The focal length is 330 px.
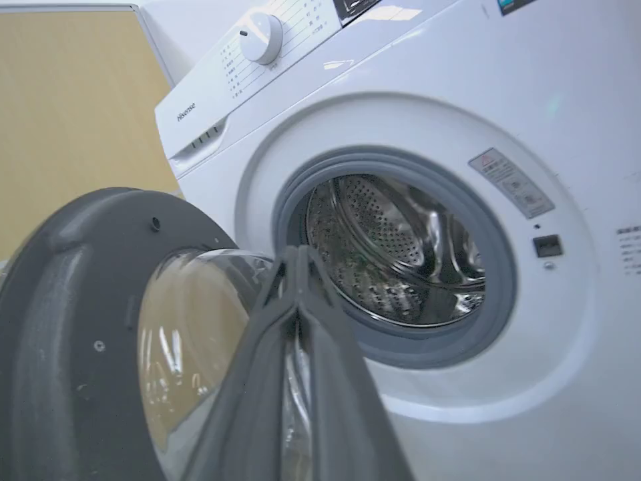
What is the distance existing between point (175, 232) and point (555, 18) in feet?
1.251

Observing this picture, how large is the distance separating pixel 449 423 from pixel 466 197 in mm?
346

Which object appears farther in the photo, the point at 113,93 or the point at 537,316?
the point at 113,93

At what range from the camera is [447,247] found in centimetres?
80.0

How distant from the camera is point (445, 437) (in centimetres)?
51.9

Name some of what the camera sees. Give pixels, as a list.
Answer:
- dark plastic ring (59, 321)

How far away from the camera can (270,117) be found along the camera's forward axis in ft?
1.419

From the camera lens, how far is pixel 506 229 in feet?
1.171

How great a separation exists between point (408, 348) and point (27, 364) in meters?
0.459

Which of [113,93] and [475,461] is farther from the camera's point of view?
[113,93]

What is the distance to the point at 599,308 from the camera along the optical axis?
33.0cm

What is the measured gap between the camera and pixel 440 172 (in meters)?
0.364

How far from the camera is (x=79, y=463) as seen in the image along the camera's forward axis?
0.165 metres

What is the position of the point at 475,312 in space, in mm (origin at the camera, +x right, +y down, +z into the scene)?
(193, 91, 428)

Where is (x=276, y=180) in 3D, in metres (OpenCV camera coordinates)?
(-0.067, -0.091, 0.492)

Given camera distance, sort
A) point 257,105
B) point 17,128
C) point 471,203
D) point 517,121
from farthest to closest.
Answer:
1. point 17,128
2. point 257,105
3. point 471,203
4. point 517,121

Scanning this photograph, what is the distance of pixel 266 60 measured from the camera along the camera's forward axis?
1.298ft

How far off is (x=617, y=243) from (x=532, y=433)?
279mm
